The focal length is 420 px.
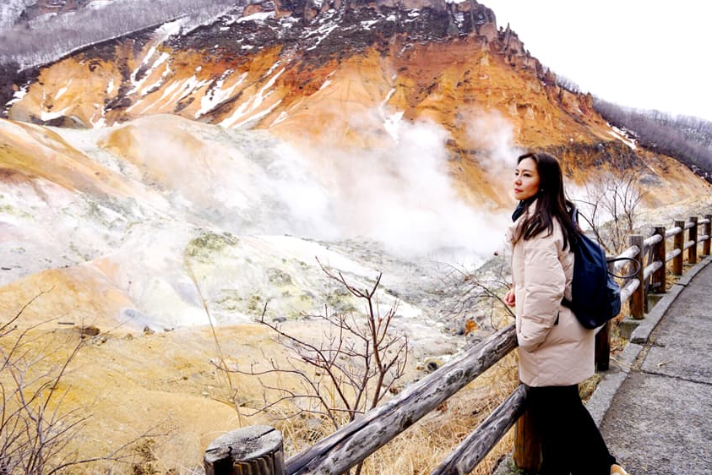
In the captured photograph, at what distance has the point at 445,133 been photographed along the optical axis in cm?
3595

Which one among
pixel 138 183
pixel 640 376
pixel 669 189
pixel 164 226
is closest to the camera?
pixel 640 376

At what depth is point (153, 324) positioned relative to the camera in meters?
10.9

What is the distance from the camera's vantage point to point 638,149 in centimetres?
4052

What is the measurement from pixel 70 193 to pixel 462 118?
30.5m

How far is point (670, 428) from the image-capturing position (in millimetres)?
3043

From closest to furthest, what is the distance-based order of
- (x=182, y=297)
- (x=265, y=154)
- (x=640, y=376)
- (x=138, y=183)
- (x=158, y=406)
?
(x=640, y=376) < (x=158, y=406) < (x=182, y=297) < (x=138, y=183) < (x=265, y=154)

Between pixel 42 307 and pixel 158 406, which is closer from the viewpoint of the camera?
pixel 158 406

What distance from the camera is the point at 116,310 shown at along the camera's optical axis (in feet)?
36.2

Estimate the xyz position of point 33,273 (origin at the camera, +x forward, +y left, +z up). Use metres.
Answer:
(11.99, 9.07, -1.01)

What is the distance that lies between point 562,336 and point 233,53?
50897 millimetres

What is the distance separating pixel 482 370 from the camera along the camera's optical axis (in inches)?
90.9

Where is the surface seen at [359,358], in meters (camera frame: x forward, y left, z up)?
(9.78, -0.08, -2.83)

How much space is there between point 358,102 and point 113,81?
93.0ft

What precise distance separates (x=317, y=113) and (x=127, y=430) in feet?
107

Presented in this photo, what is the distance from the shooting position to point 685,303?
605cm

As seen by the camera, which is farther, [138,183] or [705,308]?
[138,183]

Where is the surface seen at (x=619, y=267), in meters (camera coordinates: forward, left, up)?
(6.21, -3.96, -0.45)

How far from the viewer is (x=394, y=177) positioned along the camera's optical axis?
32.0 m

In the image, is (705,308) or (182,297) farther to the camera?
(182,297)

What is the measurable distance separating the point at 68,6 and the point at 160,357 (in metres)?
94.6

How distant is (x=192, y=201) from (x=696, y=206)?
25.7 meters

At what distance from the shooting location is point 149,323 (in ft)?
35.7
